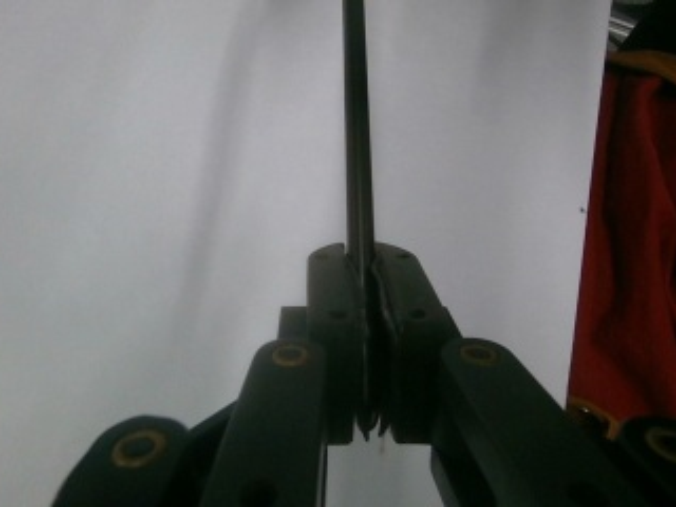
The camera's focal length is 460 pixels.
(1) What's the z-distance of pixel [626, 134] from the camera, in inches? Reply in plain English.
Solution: The distance between the lens and pixel [626, 134] is 10.7 inches.
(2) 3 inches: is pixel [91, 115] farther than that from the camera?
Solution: yes
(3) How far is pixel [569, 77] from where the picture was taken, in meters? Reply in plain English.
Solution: The camera is separated from pixel [569, 77] by 0.207 meters.
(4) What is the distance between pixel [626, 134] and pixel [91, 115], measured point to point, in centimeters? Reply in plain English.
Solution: Measured in 3D, the distance from pixel [626, 134] to pixel [91, 115] is 27.9 centimeters.
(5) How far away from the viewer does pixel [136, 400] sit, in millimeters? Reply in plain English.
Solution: The range from the camera to pixel [136, 400] is 134 millimeters.
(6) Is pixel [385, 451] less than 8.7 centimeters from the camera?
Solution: no
